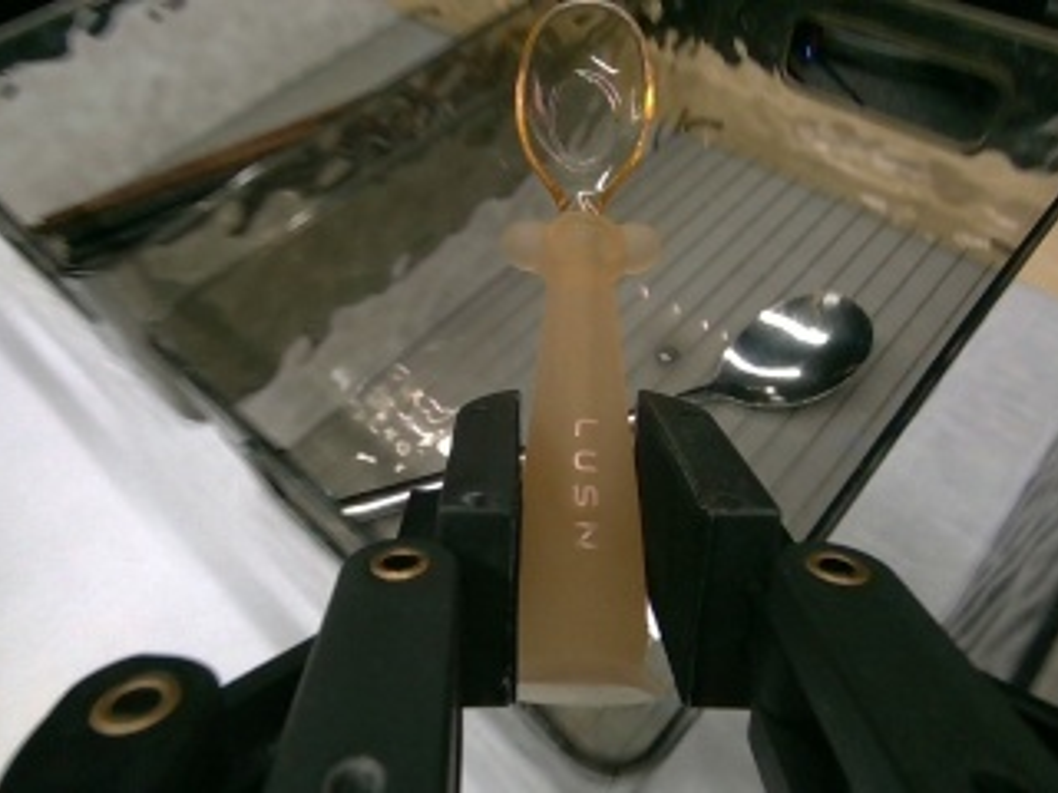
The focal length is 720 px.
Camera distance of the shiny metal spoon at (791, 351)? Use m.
0.227 m.

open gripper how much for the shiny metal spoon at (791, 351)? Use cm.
It's about 3.3 cm across.

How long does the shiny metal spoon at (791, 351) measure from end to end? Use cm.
Roughly 4.8 cm.

